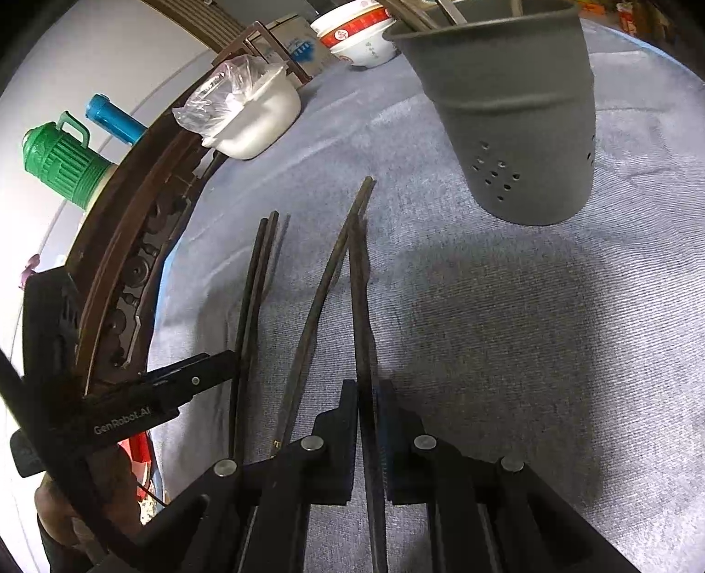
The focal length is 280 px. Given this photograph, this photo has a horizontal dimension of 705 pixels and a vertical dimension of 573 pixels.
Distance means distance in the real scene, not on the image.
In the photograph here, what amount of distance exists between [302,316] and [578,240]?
0.164 metres

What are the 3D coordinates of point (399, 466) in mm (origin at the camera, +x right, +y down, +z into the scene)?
(13, 48, 65)

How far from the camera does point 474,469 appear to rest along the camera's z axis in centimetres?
6.0

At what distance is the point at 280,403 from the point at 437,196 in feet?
0.519

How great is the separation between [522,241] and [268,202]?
0.819 ft

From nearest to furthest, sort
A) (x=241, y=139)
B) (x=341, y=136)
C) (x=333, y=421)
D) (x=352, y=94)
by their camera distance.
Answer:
1. (x=333, y=421)
2. (x=341, y=136)
3. (x=352, y=94)
4. (x=241, y=139)

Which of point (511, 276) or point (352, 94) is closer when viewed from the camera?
point (511, 276)

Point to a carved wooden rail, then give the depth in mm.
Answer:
(127, 264), 398 mm

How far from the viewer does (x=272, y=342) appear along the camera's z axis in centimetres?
18.5

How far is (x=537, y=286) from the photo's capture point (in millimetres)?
105

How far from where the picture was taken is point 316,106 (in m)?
0.367

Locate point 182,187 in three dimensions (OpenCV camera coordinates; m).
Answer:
(-0.358, -0.216, 0.495)

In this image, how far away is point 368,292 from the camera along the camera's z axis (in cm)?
15.6

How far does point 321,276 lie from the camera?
18.4 cm

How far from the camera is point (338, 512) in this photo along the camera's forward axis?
0.357 feet

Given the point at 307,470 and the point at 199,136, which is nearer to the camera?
the point at 307,470

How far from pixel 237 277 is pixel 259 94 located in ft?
0.878

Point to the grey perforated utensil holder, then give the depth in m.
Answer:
[514, 109], 0.068 m

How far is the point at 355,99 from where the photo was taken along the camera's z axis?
0.990ft
